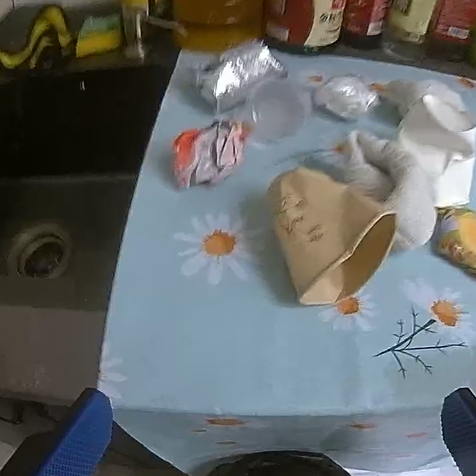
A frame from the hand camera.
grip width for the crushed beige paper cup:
7 centimeters
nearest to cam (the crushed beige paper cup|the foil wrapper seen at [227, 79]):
the crushed beige paper cup
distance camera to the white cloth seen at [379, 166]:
30 centimeters
